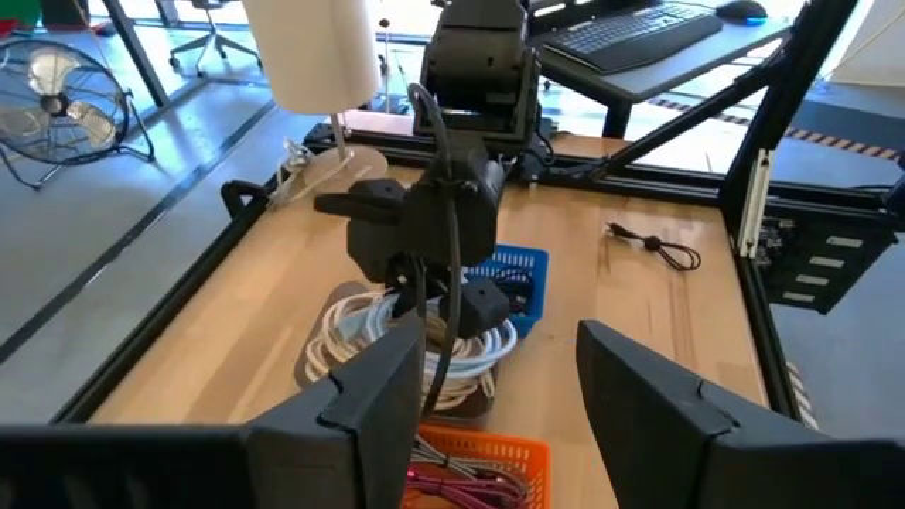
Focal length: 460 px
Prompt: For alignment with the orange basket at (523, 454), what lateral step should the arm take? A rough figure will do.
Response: 5 centimeters to the right.

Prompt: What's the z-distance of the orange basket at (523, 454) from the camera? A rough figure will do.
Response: Around 42 centimeters.

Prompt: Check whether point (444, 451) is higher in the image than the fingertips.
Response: No.

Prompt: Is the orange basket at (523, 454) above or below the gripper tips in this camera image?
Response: Below.

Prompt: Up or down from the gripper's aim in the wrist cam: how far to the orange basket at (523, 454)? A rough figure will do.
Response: 25 centimeters down.

